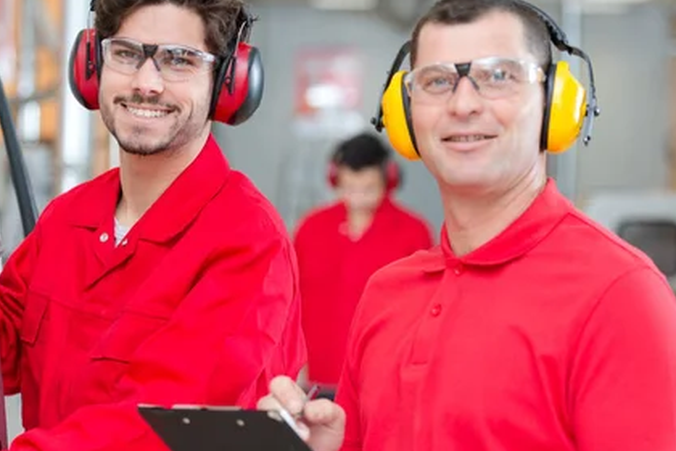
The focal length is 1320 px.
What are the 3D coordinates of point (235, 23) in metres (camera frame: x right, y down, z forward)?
(-0.15, -0.30, 1.98)

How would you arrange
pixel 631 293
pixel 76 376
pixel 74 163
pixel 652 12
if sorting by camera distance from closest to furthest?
pixel 631 293, pixel 76 376, pixel 74 163, pixel 652 12

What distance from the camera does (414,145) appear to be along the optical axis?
1.61 meters

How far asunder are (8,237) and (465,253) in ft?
10.6

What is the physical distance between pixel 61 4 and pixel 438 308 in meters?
3.94

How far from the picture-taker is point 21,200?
256cm

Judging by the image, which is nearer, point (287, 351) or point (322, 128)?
point (287, 351)

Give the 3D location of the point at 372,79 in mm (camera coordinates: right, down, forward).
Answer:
(414, -1749, 15948)

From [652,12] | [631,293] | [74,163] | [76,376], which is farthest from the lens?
[652,12]

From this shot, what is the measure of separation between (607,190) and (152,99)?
1335 cm

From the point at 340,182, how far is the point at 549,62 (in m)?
4.03

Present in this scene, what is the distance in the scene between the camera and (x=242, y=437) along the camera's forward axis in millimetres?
1276

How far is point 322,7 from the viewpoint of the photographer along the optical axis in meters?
16.2

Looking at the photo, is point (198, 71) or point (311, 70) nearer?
point (198, 71)

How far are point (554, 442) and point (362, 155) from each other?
4193mm

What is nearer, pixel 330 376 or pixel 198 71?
pixel 198 71

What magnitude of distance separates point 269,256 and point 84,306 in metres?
0.29

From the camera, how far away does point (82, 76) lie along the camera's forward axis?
1.99 meters

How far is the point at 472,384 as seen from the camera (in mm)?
1455

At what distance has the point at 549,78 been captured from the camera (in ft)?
5.08

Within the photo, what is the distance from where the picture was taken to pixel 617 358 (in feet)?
4.44

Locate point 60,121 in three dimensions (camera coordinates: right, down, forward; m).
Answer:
(-1.05, -0.39, 4.96)

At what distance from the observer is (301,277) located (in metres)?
5.47
